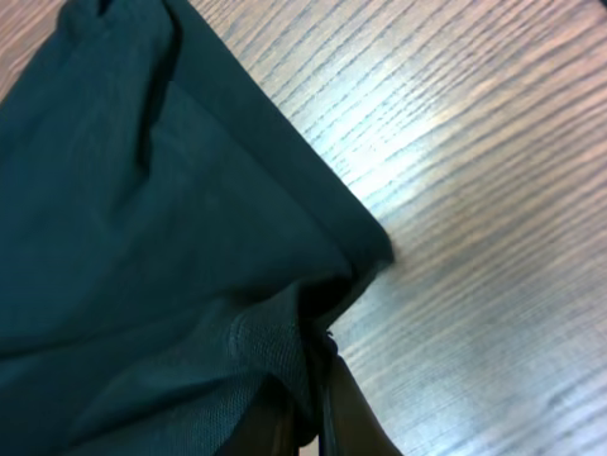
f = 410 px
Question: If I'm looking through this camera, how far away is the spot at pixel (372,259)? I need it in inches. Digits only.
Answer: 9.6

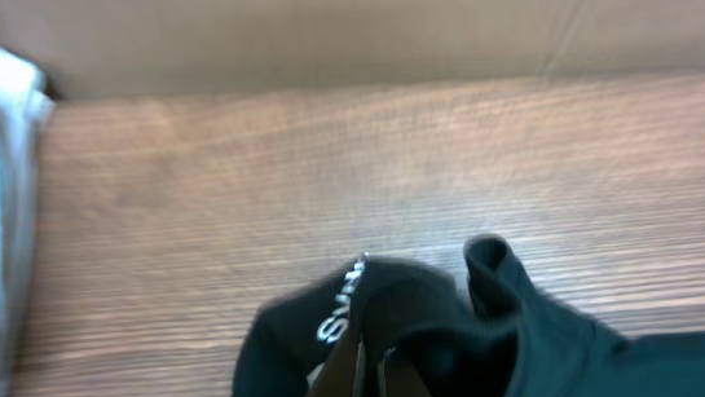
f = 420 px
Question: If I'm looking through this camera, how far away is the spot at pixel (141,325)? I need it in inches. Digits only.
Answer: 9.1

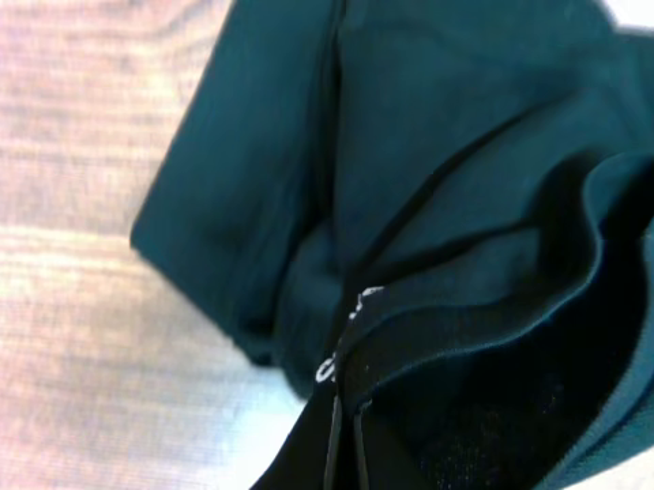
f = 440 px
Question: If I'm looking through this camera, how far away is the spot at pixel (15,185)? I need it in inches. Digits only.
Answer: 9.2

